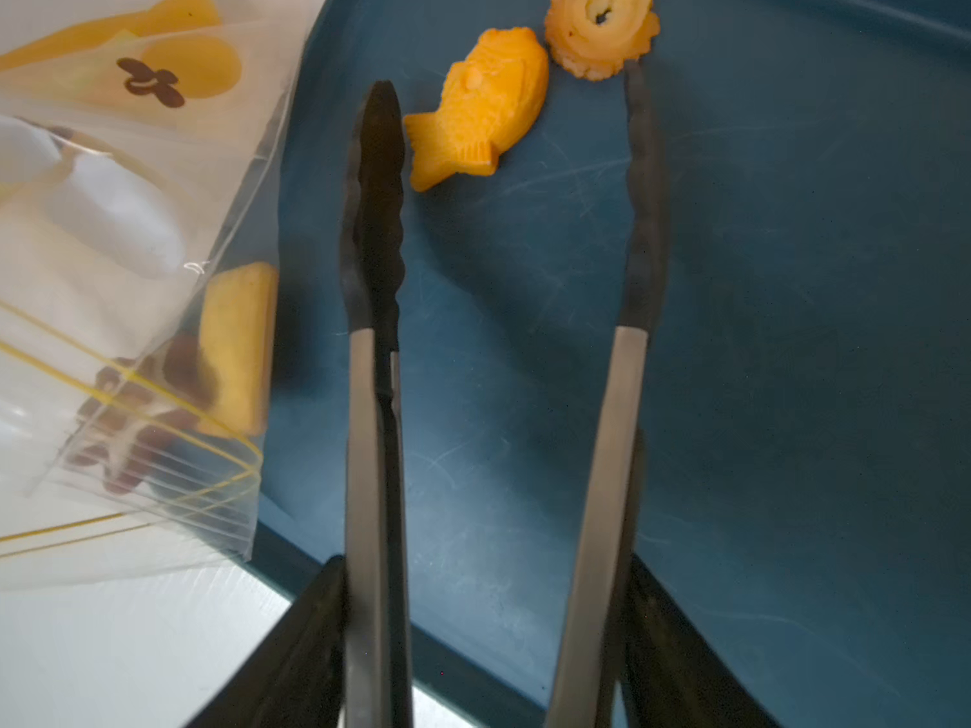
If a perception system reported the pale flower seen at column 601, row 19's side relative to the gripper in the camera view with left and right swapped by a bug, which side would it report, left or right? left
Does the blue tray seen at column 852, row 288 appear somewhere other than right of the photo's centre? no
